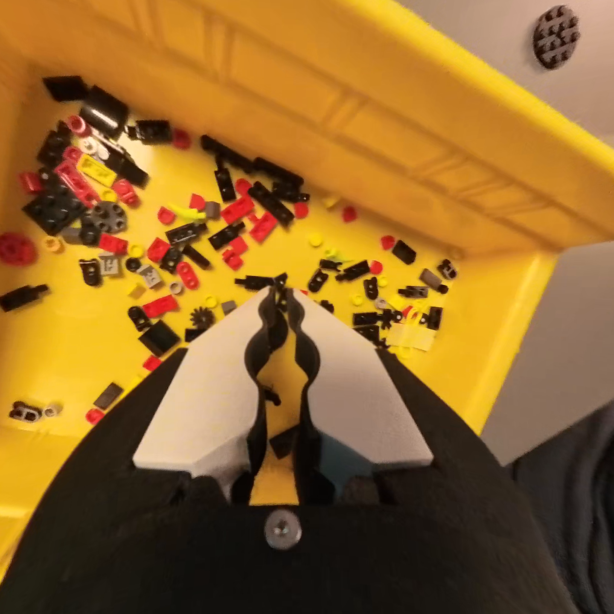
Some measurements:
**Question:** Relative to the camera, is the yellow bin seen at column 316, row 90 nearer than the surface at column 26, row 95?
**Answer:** Yes

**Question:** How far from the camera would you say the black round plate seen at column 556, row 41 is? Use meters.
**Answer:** The black round plate seen at column 556, row 41 sits about 0.213 meters away.

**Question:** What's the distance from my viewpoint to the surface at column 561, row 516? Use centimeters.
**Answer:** That's 34.7 centimeters.

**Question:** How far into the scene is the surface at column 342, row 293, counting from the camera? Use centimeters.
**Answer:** 19.8 centimeters.

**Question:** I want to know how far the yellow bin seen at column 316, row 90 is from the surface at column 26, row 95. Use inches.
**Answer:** My estimate is 5.3 inches.

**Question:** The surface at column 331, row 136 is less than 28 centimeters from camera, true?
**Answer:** Yes

